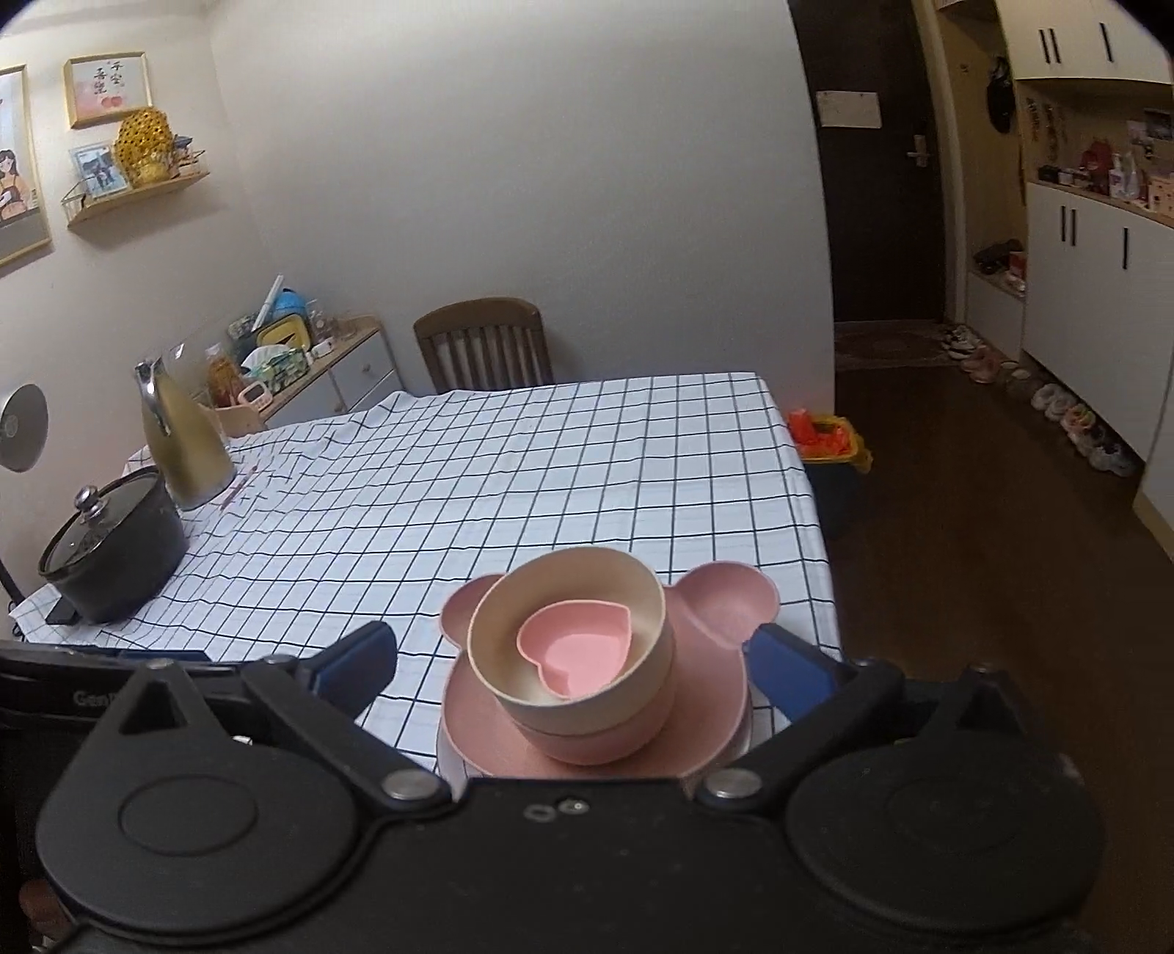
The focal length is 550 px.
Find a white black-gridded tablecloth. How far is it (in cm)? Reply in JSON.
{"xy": [514, 470], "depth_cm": 66.5}
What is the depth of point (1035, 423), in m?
1.662
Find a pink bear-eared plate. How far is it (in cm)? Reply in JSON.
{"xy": [727, 610], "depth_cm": 36.3}
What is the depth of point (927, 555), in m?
1.323
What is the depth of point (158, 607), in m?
0.583
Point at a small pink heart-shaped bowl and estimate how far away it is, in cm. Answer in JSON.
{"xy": [580, 654], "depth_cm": 31.7}
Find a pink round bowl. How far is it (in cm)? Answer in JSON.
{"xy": [595, 742], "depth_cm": 27.3}
